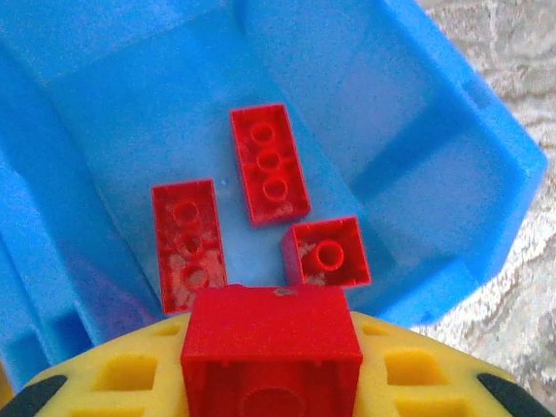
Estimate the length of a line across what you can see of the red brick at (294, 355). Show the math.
True span ≈ 3.1 cm
Edges: (181, 355), (362, 355)
Span in the image = 362 - 181 = 181 px
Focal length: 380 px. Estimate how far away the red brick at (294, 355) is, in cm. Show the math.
Distance from the camera = focal length × true span / span in the image = 380 × 3.1 / 181 = 6.5 cm
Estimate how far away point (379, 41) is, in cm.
14.5
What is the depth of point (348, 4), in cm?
15.0
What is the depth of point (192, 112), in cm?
23.2
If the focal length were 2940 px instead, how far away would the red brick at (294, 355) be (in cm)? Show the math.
Distance from the camera = focal length × true span / span in the image = 2940 × 3.1 / 181 = 50.4 cm
